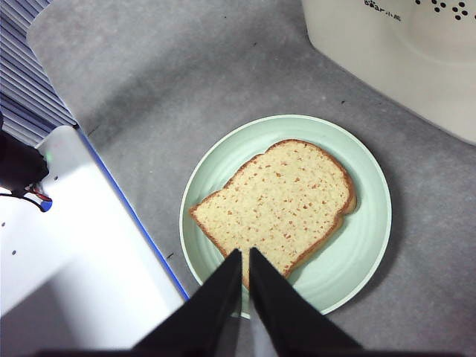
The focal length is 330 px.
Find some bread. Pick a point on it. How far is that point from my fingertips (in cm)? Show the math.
Where the fingertips would meet: at (246, 258), depth ≈ 12.3 cm
Bread: at (285, 201), depth ≈ 32.1 cm
Forward = object depth - fingertip depth = 32.1 - 12.3 = 19.8 cm
Right of the fingertips ≈ 3.9 cm
Down from the fingertips ≈ -0.7 cm
Total distance = √(forward² + right² + down²) = √(19.8² + 3.9² + (-0.7)²) = 20.2 cm
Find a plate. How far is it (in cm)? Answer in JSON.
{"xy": [335, 274], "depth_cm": 29.9}
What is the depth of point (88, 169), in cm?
44.0
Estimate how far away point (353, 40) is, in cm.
30.3
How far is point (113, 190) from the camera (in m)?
0.417
